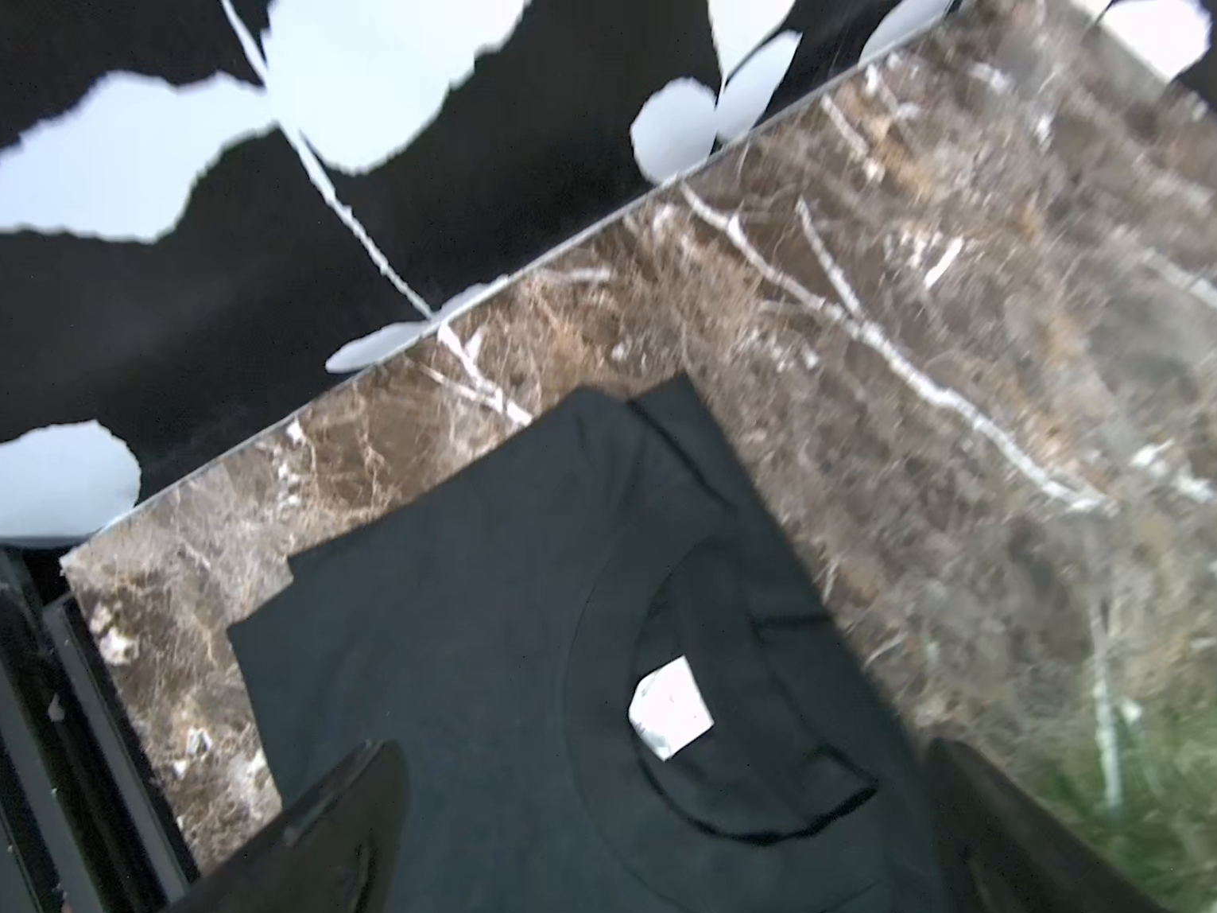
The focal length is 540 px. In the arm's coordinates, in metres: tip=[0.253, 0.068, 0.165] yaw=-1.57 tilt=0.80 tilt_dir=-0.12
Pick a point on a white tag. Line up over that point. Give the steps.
White tag: at (666, 713)
Where the gripper would land: (624, 701)
Offset right in the picture ≈ 0.018 m
Offset up in the picture ≈ -0.005 m
Picture right, in the arm's axes = (cos(yaw), sin(yaw)) = (cos(-1.57), sin(-1.57)) = (0.001, -1.000)
Picture up, in the arm's axes = (-sin(yaw), cos(yaw)) = (1.000, 0.001)
Move = offset right × picture right + offset up × picture up = 0.018 × (0.001, -1.000) + (-0.005) × (1.000, 0.001) = (-0.005, -0.018) m
New position = tip + move = (0.253, 0.068) + (-0.005, -0.018) = (0.248, 0.050) m
Length of the move = √((-0.005)² + (-0.018)²) = 0.019 m
Already lined up (within 0.02 m)? 0.019 < 0.02, so yes
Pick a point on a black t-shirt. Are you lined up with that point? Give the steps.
Black t-shirt: at (470, 631)
Where the gripper would land: (624, 701)
Offset right in the picture ≈ -0.066 m
Offset up in the picture ≈ 0.027 m
Picture right, in the arm's axes = (cos(yaw), sin(yaw)) = (cos(-1.57), sin(-1.57)) = (0.001, -1.000)
Picture up, in the arm's axes = (-sin(yaw), cos(yaw)) = (1.000, 0.001)
Move = offset right × picture right + offset up × picture up = -0.066 × (0.001, -1.000) + 0.027 × (1.000, 0.001) = (0.027, 0.066) m
New position = tip + move = (0.253, 0.068) + (0.027, 0.066) = (0.280, 0.134) m
Length of the move = √(0.027² + 0.066²) = 0.071 m
Lined up (within 0.02 m)? 0.071 ≥ 0.02, so no
